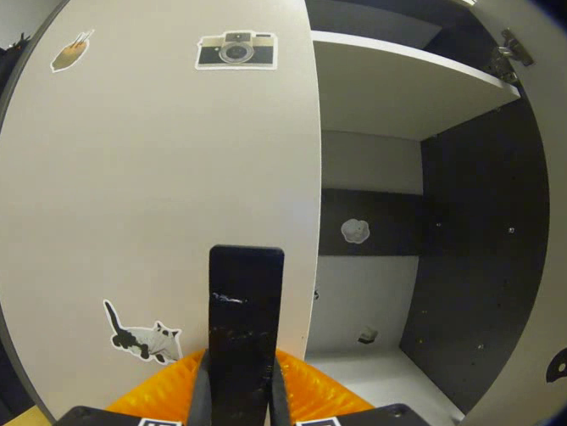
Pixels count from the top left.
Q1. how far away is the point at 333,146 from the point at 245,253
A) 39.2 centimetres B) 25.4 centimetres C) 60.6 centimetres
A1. A)

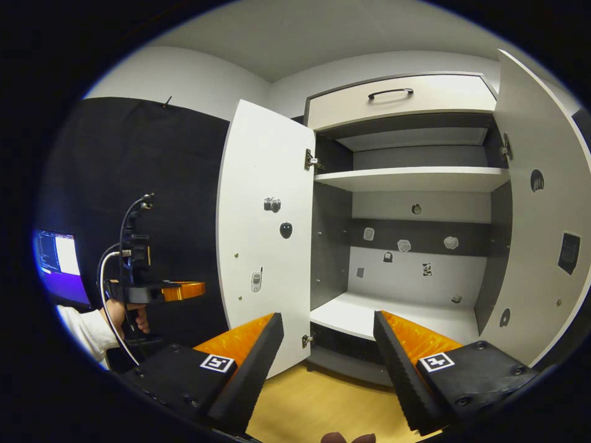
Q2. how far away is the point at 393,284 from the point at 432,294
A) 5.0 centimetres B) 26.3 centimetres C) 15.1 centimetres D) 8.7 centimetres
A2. C)

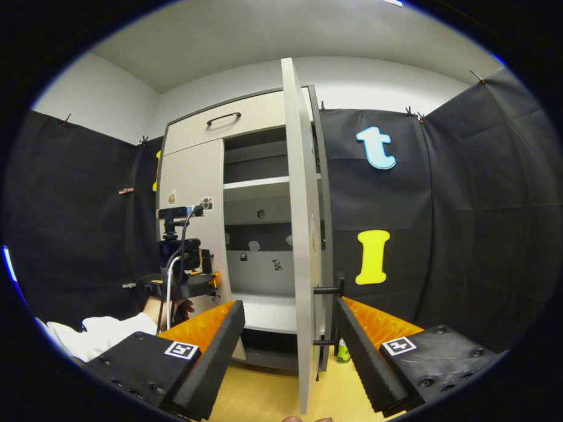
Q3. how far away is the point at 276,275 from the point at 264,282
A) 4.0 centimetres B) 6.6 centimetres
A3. B)

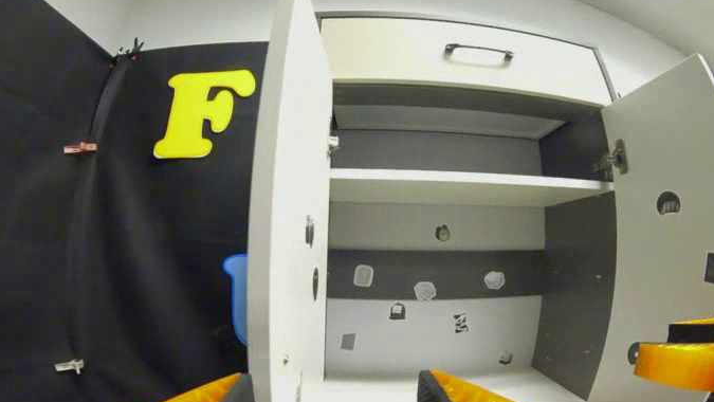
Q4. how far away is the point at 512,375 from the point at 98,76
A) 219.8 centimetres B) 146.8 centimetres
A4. B)

